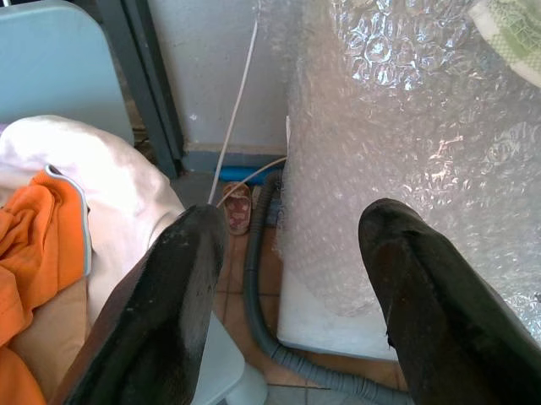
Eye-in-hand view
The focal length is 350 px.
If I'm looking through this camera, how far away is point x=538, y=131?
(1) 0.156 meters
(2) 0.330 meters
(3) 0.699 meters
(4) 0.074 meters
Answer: 1
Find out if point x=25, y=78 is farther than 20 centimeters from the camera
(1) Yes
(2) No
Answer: 1
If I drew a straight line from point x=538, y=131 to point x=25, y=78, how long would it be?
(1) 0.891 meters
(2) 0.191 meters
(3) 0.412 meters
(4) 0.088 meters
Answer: 3
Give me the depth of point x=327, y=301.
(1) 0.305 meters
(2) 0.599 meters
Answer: 1
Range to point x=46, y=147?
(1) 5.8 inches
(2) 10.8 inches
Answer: 2
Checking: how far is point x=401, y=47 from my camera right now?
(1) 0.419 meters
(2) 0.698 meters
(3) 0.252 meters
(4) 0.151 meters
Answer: 4
